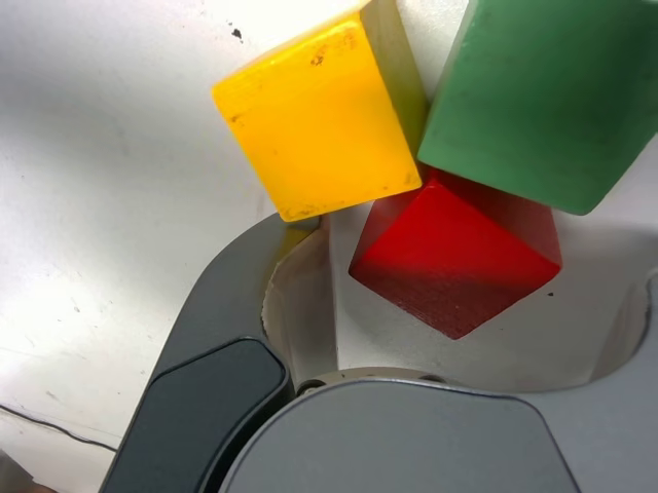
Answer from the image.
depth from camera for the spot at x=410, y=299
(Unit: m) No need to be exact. 0.12
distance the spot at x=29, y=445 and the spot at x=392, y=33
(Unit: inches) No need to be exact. 26
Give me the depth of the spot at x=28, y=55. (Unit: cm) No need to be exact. 15
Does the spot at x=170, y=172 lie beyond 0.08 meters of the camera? Yes.
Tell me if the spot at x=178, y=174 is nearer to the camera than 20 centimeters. Yes.
